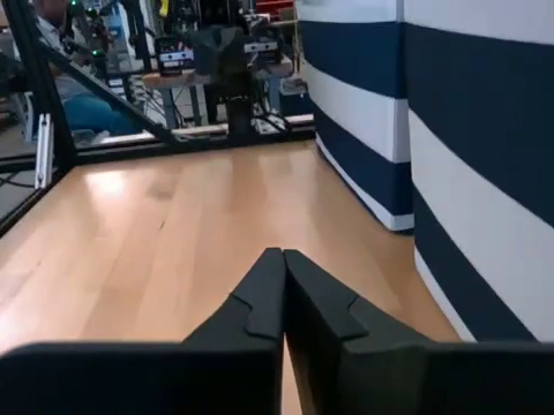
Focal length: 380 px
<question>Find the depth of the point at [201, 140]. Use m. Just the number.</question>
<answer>0.751</answer>
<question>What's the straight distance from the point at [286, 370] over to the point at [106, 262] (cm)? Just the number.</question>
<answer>25.7</answer>
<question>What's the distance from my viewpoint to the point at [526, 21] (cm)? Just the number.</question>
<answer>16.1</answer>
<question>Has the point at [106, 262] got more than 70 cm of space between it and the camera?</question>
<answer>no</answer>
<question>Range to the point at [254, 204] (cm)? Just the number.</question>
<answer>53.1</answer>
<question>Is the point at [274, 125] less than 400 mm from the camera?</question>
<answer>no</answer>
